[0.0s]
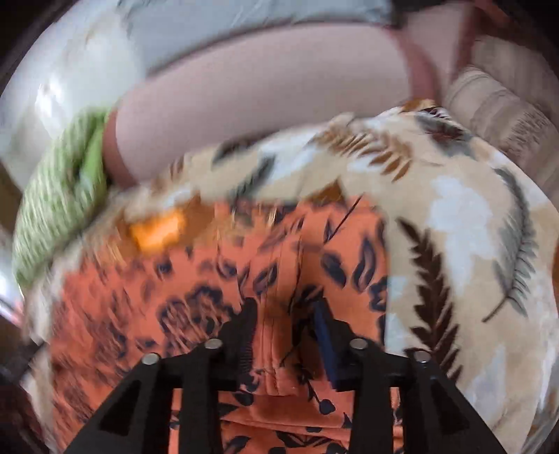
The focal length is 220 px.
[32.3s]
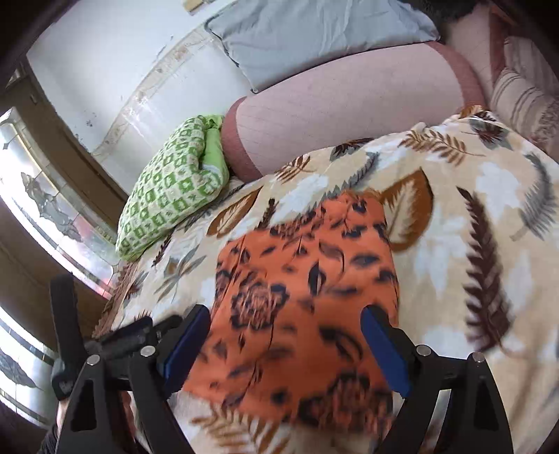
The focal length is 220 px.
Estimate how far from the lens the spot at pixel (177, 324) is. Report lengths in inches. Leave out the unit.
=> 7.8
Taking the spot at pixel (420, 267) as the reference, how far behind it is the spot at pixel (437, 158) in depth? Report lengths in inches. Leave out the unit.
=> 2.6
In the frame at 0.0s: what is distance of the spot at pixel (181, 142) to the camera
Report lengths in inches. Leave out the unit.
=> 13.4
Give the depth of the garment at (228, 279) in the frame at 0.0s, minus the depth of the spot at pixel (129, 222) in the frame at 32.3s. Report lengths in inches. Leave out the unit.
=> -16.5
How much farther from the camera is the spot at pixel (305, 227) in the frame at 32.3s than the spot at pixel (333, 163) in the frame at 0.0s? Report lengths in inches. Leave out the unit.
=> 2.1
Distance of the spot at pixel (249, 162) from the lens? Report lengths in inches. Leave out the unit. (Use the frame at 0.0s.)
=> 11.1
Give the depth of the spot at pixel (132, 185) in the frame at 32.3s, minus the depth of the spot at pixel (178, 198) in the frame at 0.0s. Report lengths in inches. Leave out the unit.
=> 31.0
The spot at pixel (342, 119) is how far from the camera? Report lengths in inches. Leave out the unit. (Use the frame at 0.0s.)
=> 11.2
